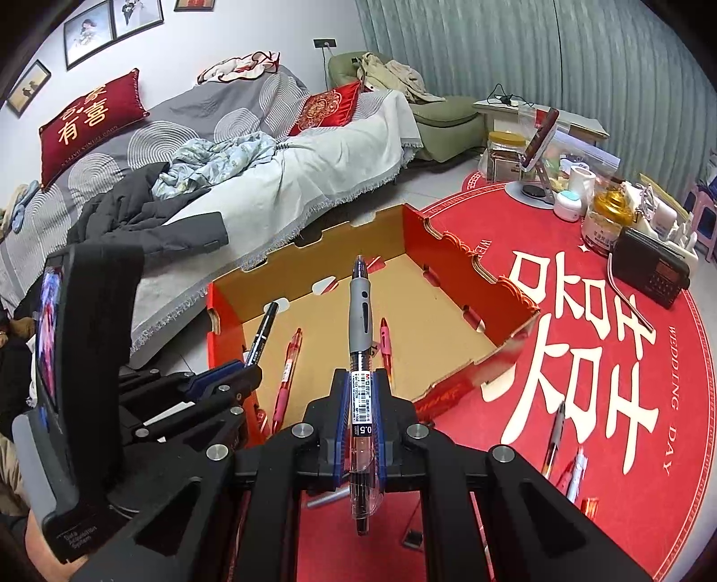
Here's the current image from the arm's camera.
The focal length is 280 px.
How far from the camera would you say the red mat at (582, 358) is?
[A] 25.1 cm
[B] 69.5 cm
[C] 35.2 cm
[D] 49.5 cm
Answer:
[A] 25.1 cm
How much is the distance from the red mat at (582, 358) to the grey-grip gel pen at (362, 358)?
[A] 87.5 cm
[B] 51.1 cm
[C] 29.9 cm
Answer:
[C] 29.9 cm
Say which is more distant from the camera: the grey-grip gel pen at (362, 358) or the spot at (274, 371).
[A] the spot at (274, 371)
[B] the grey-grip gel pen at (362, 358)
Answer:
[A] the spot at (274, 371)
The spot at (274, 371) and the spot at (127, 309): distance?
[A] 26.9 cm
[B] 47.8 cm
[C] 15.1 cm
Answer:
[A] 26.9 cm
What is the distance between the camera and the spot at (343, 141)?
[A] 56.6 cm
[B] 107.0 cm
Answer:
[B] 107.0 cm
